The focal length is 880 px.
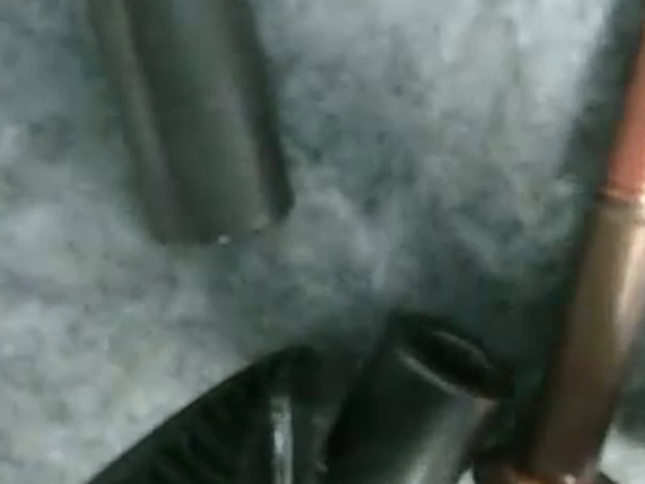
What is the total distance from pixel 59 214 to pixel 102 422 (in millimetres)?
35

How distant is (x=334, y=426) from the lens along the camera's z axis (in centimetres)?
12.3

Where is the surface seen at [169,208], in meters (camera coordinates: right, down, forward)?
(-0.019, -0.004, 0.114)

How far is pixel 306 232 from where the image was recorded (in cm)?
12.6

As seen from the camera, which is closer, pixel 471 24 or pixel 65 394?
pixel 471 24

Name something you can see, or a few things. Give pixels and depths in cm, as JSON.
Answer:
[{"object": "copper-coloured bolt", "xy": [622, 269], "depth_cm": 11.1}, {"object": "black sleeve", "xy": [393, 457], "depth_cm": 11.7}]

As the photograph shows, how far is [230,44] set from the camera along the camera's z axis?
0.357ft

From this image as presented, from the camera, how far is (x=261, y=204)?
0.115 m

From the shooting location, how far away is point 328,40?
114 millimetres

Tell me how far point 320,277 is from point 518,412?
36 millimetres

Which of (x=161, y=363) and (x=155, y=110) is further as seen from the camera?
(x=161, y=363)

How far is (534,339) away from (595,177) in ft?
0.084

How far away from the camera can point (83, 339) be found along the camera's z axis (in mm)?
138

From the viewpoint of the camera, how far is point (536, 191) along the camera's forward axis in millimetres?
118

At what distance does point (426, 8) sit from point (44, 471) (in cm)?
9.6

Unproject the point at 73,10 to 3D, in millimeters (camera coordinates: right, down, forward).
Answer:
(-33, -31, 119)

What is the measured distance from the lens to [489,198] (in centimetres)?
11.9
